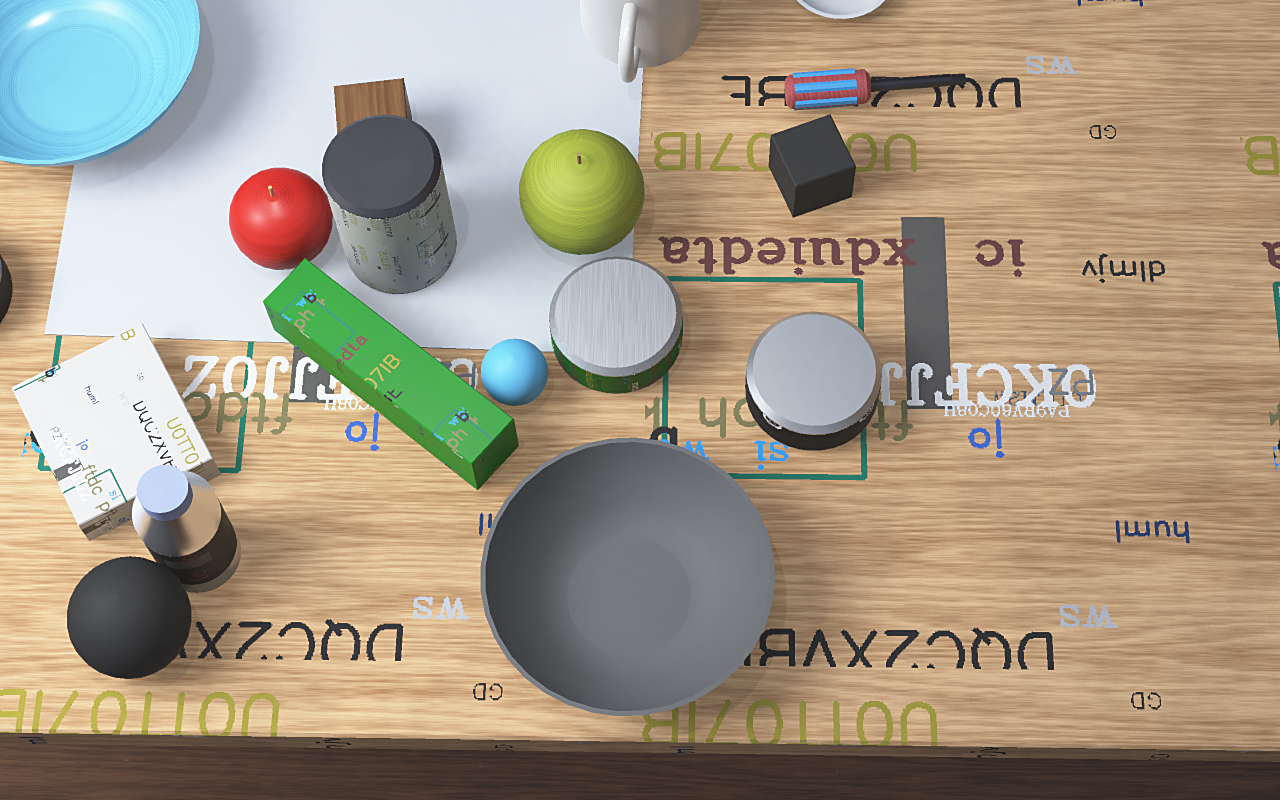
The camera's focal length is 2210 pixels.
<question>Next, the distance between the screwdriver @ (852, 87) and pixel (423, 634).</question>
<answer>0.47 m</answer>
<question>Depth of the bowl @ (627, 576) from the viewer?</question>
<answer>1.36 m</answer>
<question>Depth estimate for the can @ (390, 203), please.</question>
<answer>1.35 m</answer>
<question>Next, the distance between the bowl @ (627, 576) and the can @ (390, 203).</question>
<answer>0.27 m</answer>
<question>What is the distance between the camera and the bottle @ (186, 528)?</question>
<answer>1.29 m</answer>
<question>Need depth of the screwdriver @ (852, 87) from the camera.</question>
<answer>1.48 m</answer>
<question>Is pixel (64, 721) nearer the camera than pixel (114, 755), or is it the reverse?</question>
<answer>pixel (64, 721)</answer>
